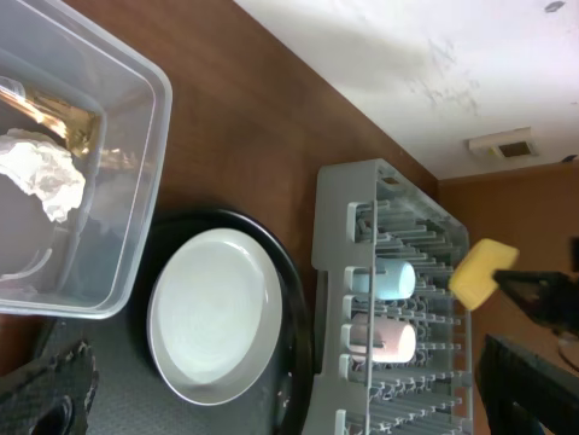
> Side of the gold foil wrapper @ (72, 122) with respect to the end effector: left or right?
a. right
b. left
b
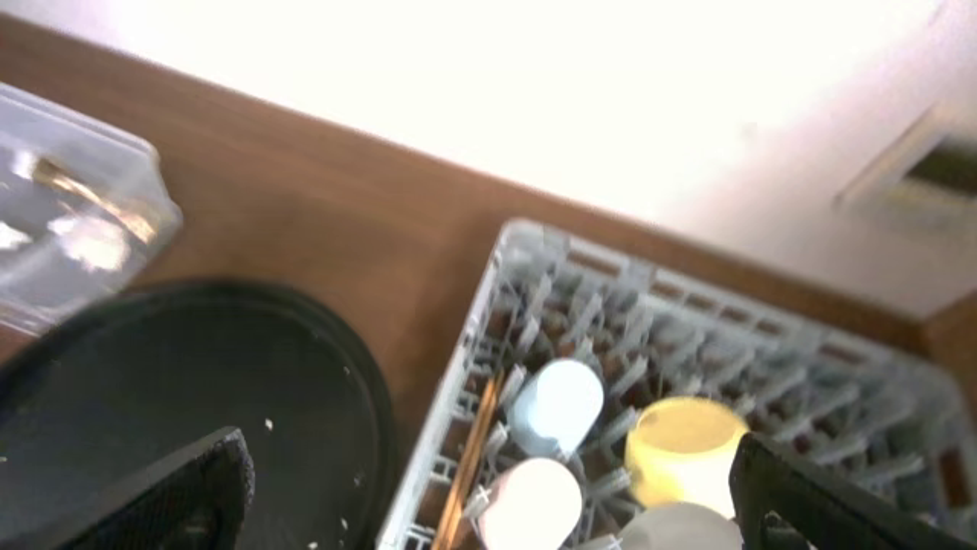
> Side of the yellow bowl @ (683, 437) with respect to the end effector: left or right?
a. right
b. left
a
